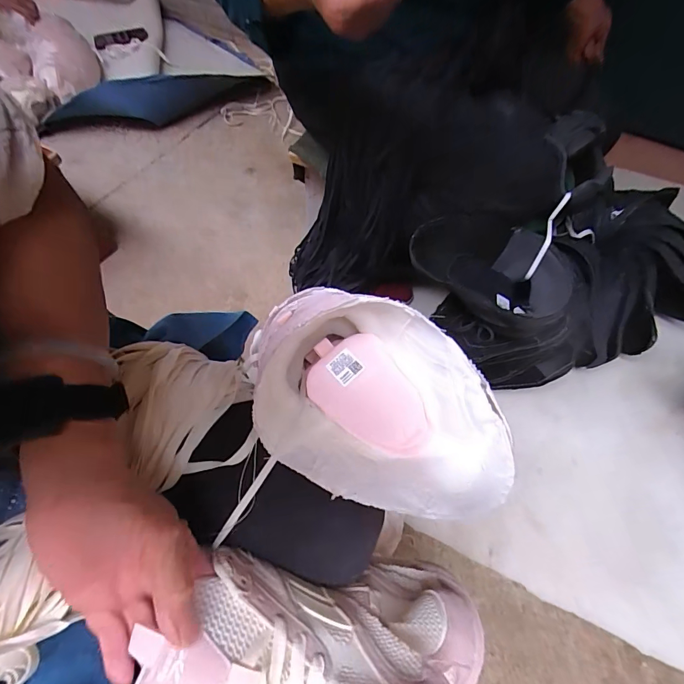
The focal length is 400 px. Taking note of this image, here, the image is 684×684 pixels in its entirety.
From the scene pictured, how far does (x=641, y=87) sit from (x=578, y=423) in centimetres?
110.5

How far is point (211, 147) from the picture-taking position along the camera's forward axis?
111.2 cm

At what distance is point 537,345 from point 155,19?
2.079 metres

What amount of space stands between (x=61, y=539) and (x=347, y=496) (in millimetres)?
173

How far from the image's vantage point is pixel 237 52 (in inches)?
52.70

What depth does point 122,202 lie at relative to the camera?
1.013 meters

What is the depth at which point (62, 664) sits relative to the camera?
25.0 centimetres

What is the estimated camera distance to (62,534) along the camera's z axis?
225 millimetres

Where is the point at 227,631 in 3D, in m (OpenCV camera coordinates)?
(-0.067, 0.170, 0.234)

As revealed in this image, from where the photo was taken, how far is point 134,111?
118.0cm

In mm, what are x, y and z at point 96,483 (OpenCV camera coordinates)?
(-135, 78, 219)

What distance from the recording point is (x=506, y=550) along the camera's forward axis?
0.627 metres

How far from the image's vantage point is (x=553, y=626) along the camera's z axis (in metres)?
0.579

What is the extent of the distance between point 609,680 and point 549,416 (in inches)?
14.85

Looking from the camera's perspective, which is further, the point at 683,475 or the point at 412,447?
the point at 683,475

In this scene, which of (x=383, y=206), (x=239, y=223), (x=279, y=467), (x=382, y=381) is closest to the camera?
(x=279, y=467)

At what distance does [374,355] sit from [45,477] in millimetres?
243

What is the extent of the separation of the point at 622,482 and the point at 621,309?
1.001ft

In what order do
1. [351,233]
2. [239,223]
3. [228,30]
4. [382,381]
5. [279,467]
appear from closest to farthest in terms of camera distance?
1. [279,467]
2. [382,381]
3. [351,233]
4. [239,223]
5. [228,30]

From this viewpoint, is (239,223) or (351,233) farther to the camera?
(239,223)

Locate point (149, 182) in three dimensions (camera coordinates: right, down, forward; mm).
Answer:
(-486, -401, 1003)

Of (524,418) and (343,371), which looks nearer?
(343,371)

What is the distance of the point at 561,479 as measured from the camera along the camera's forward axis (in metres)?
0.684
